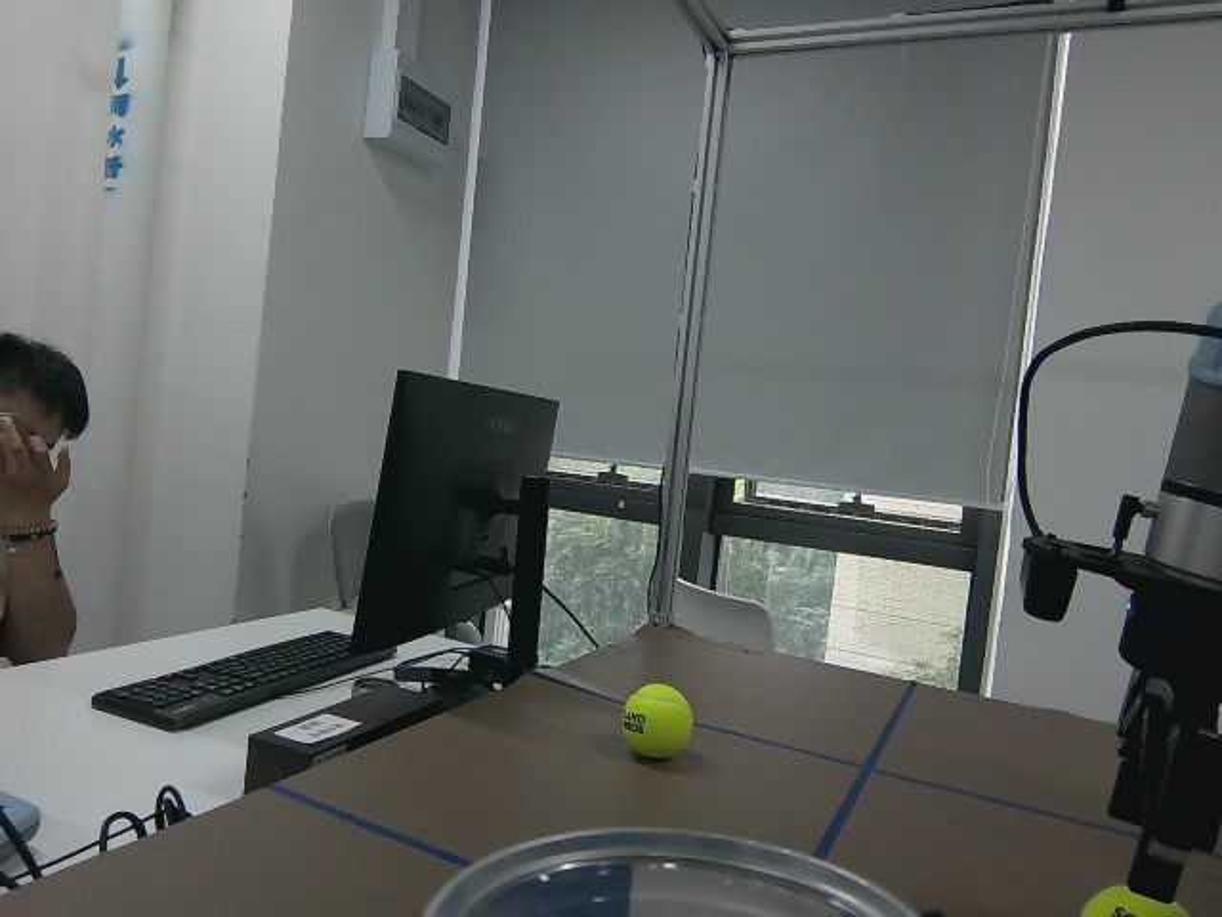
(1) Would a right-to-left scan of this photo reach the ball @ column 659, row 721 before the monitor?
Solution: yes
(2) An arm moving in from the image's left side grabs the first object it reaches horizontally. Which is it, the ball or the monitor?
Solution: the monitor
